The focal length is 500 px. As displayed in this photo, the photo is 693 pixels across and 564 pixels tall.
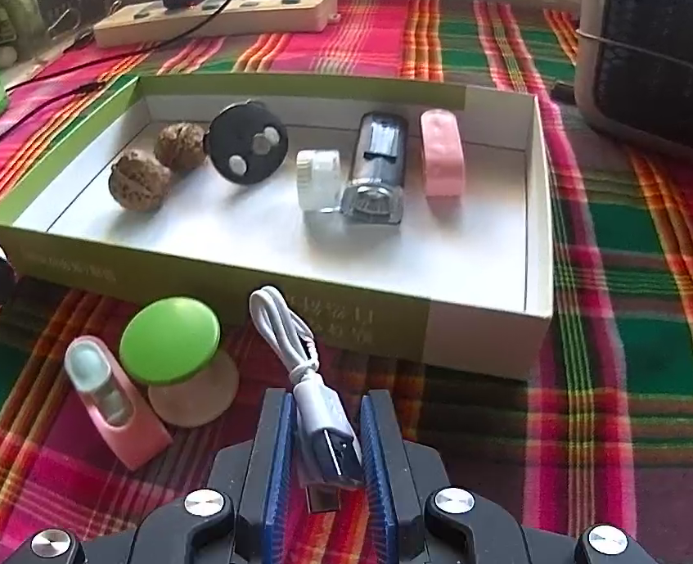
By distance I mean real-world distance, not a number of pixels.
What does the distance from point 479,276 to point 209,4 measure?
1.276 feet

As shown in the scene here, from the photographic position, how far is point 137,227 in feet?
0.748

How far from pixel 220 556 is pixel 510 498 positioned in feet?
0.328

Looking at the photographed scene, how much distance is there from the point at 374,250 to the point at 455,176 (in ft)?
0.164

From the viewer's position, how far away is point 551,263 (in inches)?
6.04

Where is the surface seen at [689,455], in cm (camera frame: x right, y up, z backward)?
(11.9, -6.0, -13.7)

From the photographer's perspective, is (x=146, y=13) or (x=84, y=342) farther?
(x=146, y=13)

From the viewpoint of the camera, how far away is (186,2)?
42.5 cm

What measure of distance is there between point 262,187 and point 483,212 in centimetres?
10.7

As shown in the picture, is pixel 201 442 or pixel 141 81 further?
pixel 141 81

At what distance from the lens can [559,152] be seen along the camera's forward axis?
0.845 ft

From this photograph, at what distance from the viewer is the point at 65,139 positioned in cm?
23.1

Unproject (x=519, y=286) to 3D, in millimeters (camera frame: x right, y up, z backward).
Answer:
(69, -2, -191)

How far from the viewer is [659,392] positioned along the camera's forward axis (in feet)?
0.510

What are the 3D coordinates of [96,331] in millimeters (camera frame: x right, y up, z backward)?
(-102, -21, -187)

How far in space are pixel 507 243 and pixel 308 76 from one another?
0.138 metres

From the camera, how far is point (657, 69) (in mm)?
218

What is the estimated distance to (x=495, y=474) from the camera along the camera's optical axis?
0.143 meters

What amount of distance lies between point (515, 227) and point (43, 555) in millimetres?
207

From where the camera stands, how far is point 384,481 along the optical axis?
0.086 meters

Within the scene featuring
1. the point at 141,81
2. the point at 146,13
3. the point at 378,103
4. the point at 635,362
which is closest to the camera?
the point at 635,362

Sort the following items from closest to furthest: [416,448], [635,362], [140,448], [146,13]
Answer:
[416,448]
[140,448]
[635,362]
[146,13]
